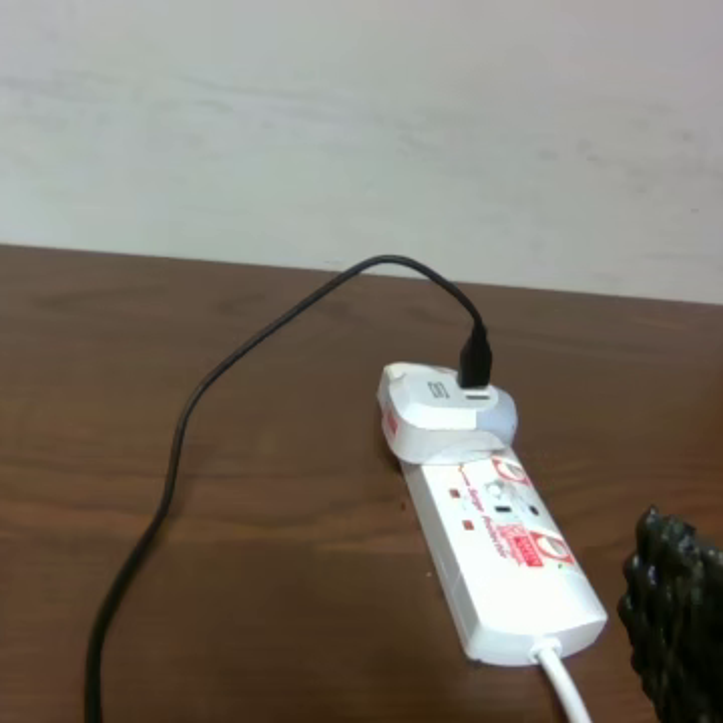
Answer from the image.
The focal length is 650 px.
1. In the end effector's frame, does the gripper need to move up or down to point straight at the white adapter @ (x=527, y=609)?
down
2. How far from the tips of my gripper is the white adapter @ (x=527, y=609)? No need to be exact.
22 centimeters
